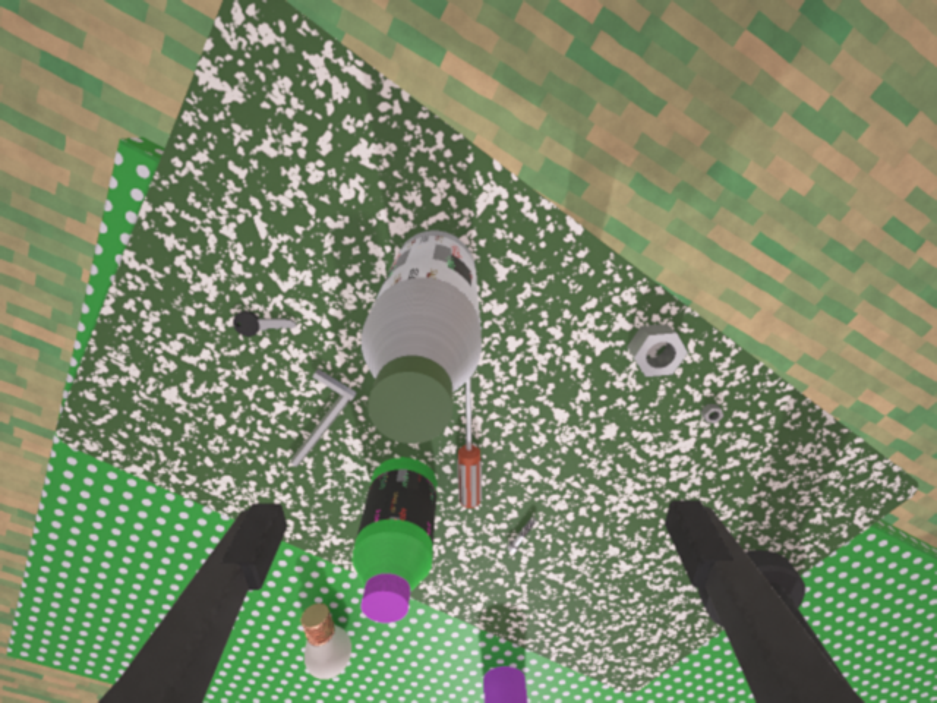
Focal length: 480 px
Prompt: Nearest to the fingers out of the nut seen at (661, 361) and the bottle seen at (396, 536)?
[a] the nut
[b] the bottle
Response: b

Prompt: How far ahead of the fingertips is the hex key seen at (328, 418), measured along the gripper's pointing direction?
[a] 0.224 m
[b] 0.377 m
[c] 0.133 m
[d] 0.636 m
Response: a

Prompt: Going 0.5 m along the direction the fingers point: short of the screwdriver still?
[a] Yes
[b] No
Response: b

